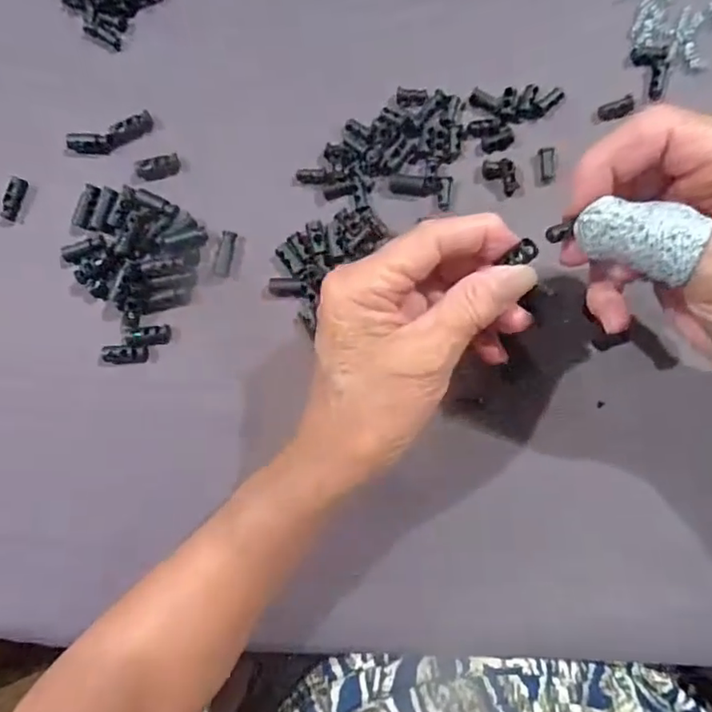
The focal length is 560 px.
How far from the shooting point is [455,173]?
311mm

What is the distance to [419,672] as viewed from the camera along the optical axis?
0.298 m

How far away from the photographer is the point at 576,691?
0.277 meters

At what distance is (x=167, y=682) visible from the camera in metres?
0.245

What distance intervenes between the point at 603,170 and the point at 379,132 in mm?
136

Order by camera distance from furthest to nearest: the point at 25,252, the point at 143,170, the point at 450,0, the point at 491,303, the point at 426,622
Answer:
the point at 450,0 > the point at 25,252 > the point at 143,170 > the point at 426,622 > the point at 491,303

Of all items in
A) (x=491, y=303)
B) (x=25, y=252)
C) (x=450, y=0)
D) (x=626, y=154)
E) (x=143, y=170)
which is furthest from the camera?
(x=450, y=0)

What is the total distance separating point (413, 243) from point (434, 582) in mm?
176

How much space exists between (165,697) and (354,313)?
0.195 m

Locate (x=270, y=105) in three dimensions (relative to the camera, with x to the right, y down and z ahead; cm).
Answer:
(-7.8, -22.4, 51.7)

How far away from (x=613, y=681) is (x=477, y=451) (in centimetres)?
14.2

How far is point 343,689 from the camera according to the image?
11.93 inches

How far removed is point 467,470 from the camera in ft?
0.983

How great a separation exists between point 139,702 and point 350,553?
0.120 metres

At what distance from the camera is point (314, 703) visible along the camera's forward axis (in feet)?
1.002

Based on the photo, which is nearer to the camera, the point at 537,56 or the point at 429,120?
the point at 429,120

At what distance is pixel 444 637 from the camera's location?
284mm

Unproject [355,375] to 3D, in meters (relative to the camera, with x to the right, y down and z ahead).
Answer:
(0.000, 0.008, 0.224)

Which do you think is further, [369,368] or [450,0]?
[450,0]

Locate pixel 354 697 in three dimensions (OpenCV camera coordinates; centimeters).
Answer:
(-0.1, 18.7, 29.8)

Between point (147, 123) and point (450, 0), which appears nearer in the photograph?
point (147, 123)

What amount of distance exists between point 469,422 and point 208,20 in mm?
386

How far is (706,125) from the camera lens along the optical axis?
20.3cm
